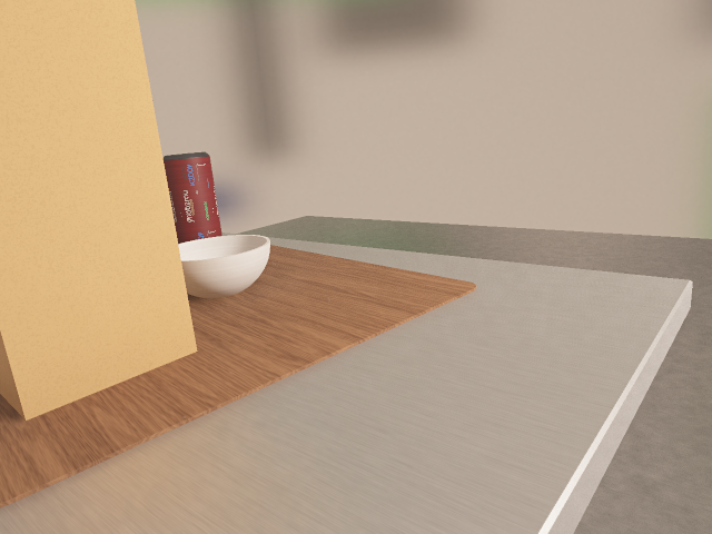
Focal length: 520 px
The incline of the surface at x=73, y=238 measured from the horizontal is 90°.
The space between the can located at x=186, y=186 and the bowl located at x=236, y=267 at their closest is 0.035 m.
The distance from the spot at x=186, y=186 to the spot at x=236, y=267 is 0.158 m.
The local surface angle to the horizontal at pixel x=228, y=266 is 77°.
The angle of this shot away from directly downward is 75°.
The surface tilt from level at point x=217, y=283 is 58°.
